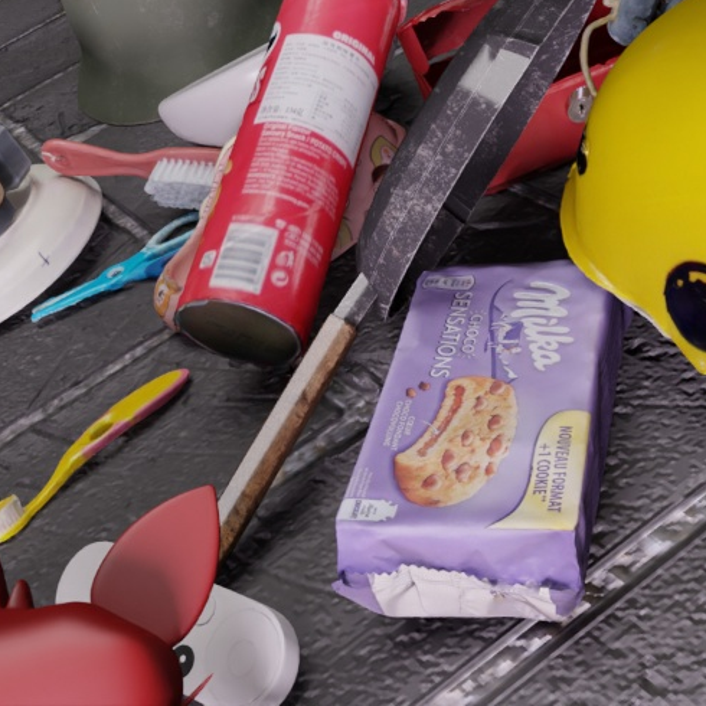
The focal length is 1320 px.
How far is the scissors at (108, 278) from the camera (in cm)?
83.3
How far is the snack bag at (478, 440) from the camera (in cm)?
55.9
